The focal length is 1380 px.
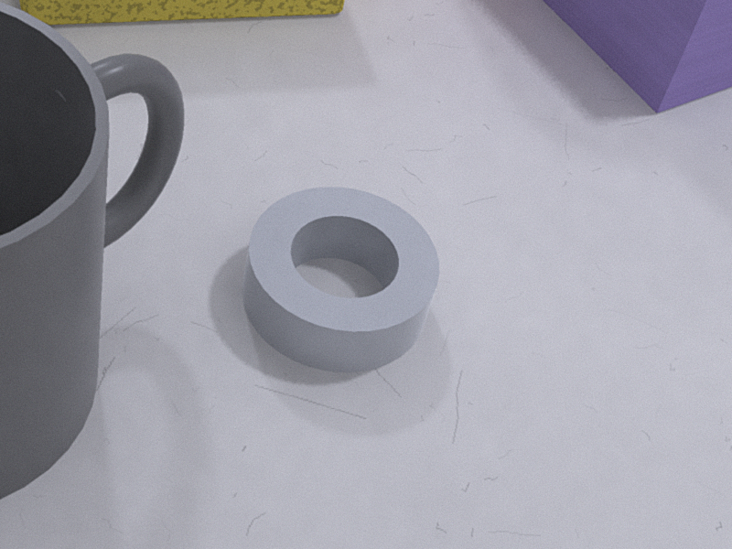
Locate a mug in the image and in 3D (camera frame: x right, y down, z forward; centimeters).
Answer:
(69,232), at (-6.5, -0.9, 30.1)

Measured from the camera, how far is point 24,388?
1.066 ft

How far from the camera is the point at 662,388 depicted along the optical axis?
0.416 m

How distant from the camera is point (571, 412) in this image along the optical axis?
1.324 ft

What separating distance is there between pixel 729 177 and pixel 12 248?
11.16 inches

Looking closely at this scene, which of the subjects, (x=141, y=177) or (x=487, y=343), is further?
(x=487, y=343)

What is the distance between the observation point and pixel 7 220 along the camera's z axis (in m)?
0.386

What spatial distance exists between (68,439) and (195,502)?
0.037 meters

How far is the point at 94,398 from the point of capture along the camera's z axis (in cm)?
37.8

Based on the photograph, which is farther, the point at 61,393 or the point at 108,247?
the point at 108,247

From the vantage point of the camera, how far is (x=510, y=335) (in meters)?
0.419

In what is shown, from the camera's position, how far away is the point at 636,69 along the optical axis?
0.502 meters

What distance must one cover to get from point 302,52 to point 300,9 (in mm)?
19

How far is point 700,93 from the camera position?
50.8 centimetres

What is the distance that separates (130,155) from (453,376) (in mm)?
127

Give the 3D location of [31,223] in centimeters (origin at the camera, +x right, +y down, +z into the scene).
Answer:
(-7.0, -1.1, 29.0)

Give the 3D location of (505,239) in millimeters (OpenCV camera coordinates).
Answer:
(45, -11, 446)

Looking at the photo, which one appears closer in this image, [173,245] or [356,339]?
[356,339]
